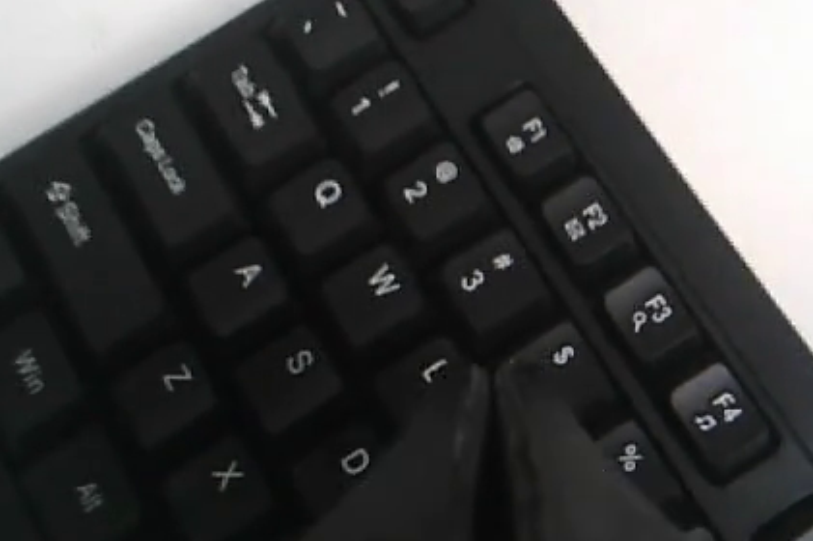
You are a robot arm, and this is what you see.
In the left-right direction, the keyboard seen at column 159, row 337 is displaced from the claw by 6 centimeters left.
